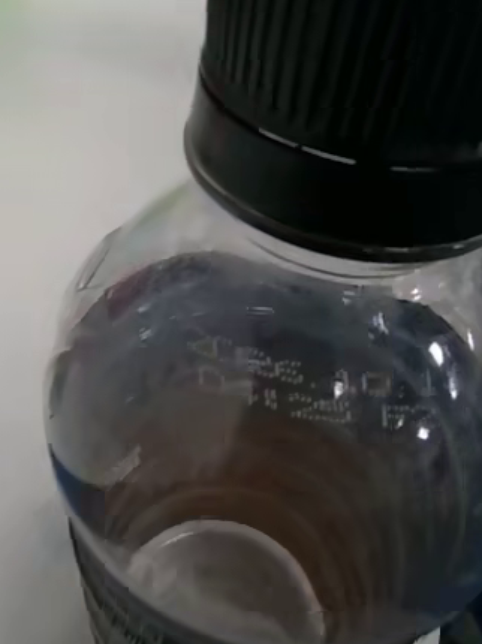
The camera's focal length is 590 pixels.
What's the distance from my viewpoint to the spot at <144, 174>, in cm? 31.9 cm
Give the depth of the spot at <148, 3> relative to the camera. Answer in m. 0.489 m
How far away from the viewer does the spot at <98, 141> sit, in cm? 33.8 cm
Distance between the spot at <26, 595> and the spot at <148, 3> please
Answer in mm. 476 mm
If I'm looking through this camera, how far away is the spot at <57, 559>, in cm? 18.0 cm
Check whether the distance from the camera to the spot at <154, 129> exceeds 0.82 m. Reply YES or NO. NO
